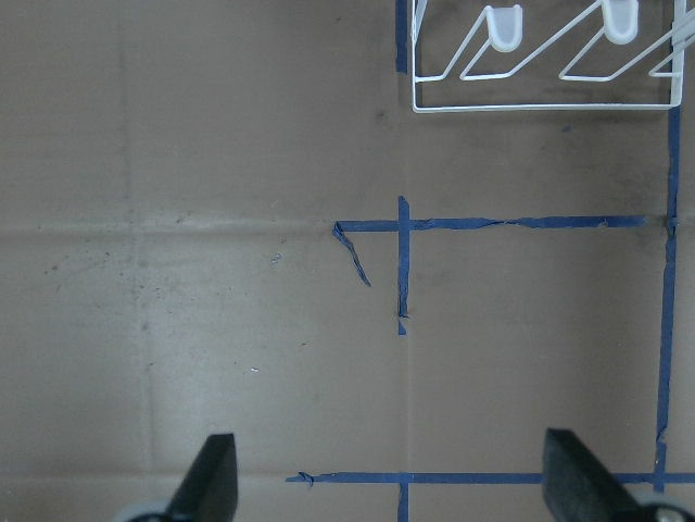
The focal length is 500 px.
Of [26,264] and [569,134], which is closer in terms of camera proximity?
[569,134]

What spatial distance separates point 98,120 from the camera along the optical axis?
460mm

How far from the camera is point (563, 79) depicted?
43.8 centimetres

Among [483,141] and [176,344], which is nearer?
[483,141]

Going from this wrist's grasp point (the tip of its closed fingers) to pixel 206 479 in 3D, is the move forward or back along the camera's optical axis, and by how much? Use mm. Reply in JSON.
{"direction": "back", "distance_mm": 41}

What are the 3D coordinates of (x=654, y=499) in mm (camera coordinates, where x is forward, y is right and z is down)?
(470, 283, 228)

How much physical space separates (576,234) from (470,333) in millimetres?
130

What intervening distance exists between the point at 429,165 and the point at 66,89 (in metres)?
0.339

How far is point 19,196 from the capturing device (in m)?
0.470

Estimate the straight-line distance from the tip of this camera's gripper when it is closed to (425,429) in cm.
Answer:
33.5

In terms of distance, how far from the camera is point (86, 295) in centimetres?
47.6

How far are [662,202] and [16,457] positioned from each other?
65.9cm

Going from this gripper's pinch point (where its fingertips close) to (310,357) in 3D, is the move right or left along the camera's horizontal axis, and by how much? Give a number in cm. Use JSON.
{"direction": "left", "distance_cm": 5.2}

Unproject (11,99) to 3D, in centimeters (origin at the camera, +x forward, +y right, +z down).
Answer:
(46.2, -31.7, -14.6)

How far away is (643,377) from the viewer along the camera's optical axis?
46.1 centimetres

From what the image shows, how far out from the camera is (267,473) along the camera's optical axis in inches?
19.07

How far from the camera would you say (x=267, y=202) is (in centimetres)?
46.1

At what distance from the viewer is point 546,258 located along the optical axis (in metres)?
0.455

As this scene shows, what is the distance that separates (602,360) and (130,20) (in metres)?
0.528

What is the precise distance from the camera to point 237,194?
1.512 feet

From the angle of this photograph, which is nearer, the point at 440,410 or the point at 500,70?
the point at 500,70

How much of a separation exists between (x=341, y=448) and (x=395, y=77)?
34.6 cm

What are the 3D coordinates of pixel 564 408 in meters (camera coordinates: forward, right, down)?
(0.466, 0.196, 0.140)

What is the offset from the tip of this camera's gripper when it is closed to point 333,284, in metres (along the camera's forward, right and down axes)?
(0.305, -0.029, -0.035)

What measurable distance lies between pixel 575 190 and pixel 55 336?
0.503 meters
